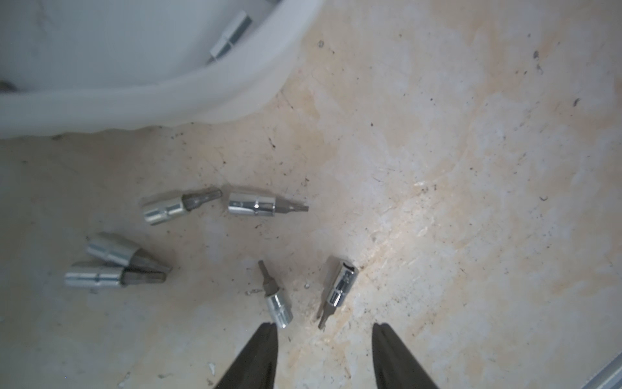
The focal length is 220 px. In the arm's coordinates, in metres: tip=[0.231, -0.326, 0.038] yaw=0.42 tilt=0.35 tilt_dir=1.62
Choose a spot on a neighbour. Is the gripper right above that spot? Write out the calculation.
Neighbour: at (279, 303)
Spot straight below the gripper: (309, 293)
Offset right in the picture ~ -0.017 m
Offset up in the picture ~ -0.001 m
Picture right, in the arm's axes = (cos(yaw), sin(yaw)) = (cos(0.42), sin(0.42)) = (0.913, 0.408)
Picture up, in the arm's axes = (-sin(yaw), cos(yaw)) = (-0.408, 0.913)
Move = offset right * picture right + offset up * picture up = -0.017 * (0.913, 0.408) + (-0.001) * (-0.408, 0.913) = (-0.015, -0.008) m
Goal = tip + move = (0.231, -0.326) + (-0.015, -0.008) = (0.216, -0.334) m
Distance to move = sqrt((-0.015)**2 + (-0.008)**2) = 0.017 m
Lined up (within 0.02 m)? 0.017 < 0.02, so yes
